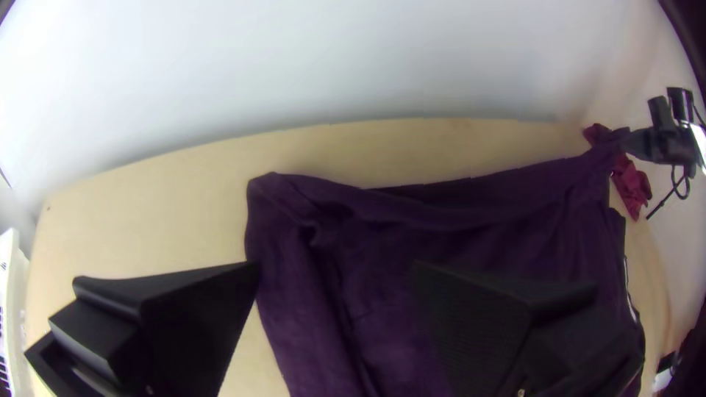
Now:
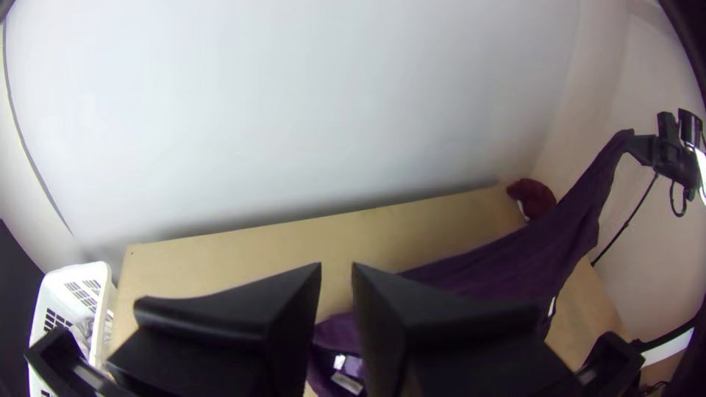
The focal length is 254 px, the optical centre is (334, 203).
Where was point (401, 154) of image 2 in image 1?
[484, 51]
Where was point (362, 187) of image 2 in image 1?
[426, 90]
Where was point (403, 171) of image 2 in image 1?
[479, 78]
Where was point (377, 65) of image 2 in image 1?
out of view
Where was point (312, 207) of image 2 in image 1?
[348, 115]
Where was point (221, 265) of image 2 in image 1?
[174, 218]
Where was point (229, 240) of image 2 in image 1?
[194, 164]
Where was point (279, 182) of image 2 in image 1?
[297, 63]
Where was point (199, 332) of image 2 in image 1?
on the gripper
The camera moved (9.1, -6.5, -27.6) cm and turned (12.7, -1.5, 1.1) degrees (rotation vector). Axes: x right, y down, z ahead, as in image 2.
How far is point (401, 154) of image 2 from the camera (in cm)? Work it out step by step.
Same point in image 1: (484, 51)
Lens distortion: too large to triangulate
Estimated depth ≈ 65.4 cm
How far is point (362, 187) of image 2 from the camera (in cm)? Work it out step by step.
Same point in image 1: (426, 90)
Lens distortion: too large to triangulate
Estimated depth ≈ 69.5 cm
